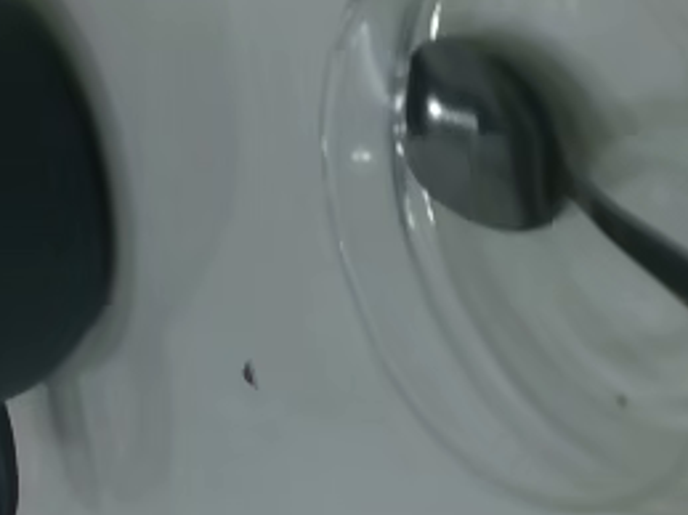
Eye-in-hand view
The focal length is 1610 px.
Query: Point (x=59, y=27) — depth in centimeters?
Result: Point (x=59, y=27) sits about 31.8 cm away.
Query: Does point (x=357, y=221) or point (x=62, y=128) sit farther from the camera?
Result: It's point (x=62, y=128).
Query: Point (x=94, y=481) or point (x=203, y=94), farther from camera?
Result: That's point (x=94, y=481).
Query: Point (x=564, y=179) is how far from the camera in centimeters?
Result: It's about 21.3 cm away.
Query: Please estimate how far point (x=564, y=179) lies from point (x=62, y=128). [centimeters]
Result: About 12.9 cm, straight-line.
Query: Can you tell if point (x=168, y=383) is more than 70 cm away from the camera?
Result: No
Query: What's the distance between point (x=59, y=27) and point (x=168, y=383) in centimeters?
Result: Roughly 7.3 cm.
